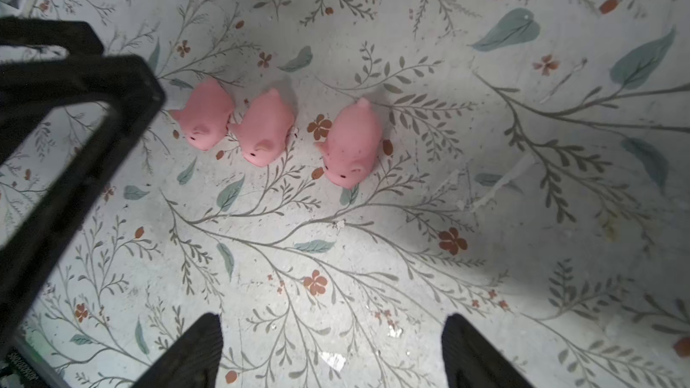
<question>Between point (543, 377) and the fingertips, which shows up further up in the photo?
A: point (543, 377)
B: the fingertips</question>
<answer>B</answer>
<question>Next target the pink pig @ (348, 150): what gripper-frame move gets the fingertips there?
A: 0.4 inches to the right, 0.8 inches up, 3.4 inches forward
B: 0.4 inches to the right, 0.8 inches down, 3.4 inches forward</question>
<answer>A</answer>
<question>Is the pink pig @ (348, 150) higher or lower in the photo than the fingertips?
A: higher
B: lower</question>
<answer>A</answer>
